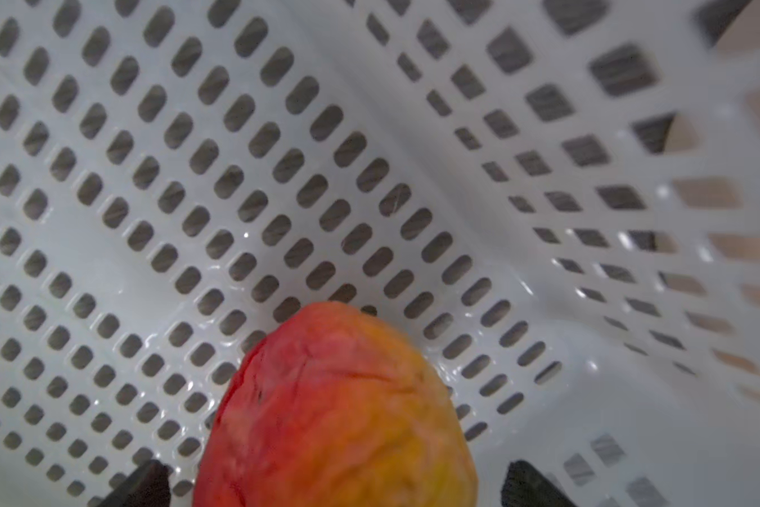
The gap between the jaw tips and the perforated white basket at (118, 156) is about 10 cm.
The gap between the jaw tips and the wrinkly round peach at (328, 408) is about 3 cm.
